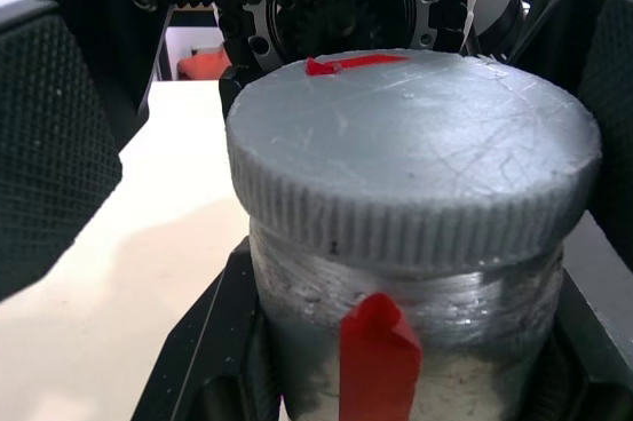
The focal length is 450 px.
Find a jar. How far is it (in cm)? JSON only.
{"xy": [413, 391], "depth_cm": 5.8}
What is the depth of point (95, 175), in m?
0.071
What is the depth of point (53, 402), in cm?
22.6
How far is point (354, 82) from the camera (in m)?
0.066
